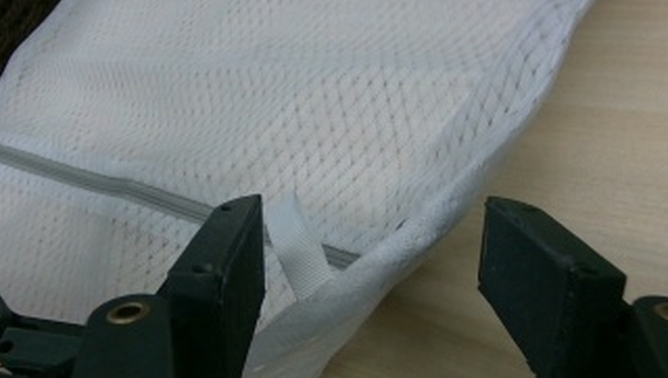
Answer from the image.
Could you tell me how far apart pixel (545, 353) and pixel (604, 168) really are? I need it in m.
0.091 m
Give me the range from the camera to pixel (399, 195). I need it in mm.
164 mm
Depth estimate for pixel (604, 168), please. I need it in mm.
142 mm
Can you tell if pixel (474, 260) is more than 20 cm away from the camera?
nope
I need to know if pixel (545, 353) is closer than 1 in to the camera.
nope
